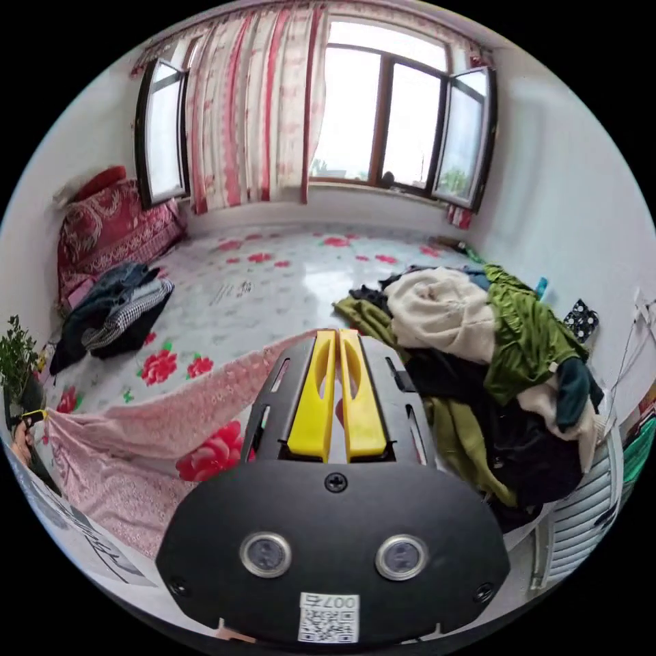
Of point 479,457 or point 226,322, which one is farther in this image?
point 226,322

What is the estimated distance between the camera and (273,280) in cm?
78.9

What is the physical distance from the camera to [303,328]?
0.577m

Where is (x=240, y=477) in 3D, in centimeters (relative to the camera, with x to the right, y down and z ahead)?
(-2.5, 4.2, 4.3)

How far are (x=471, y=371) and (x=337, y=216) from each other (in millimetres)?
1492

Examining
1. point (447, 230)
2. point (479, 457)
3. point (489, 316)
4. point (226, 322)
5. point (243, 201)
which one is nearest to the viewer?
point (479, 457)

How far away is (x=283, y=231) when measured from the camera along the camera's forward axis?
4.274ft

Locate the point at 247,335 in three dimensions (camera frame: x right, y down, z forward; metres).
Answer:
(-0.238, 0.005, 0.549)

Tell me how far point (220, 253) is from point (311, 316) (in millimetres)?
849

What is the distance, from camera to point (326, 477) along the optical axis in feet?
0.149

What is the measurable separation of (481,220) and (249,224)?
2.008 meters

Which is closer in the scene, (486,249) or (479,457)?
(479,457)

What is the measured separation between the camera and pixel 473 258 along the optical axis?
1.352 m

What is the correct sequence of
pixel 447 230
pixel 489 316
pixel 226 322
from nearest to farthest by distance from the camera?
1. pixel 489 316
2. pixel 226 322
3. pixel 447 230

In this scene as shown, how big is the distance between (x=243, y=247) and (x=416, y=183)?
1687 mm

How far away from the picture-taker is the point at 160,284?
597mm

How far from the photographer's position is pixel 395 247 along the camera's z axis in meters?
1.234

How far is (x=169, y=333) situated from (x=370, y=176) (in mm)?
1852

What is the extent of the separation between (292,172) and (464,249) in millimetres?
1634

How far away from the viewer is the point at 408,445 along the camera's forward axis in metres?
0.056

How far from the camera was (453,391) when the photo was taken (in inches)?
13.69

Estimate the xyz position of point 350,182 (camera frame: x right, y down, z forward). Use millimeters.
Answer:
(201, -1270, 1317)

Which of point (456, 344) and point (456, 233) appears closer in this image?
point (456, 344)
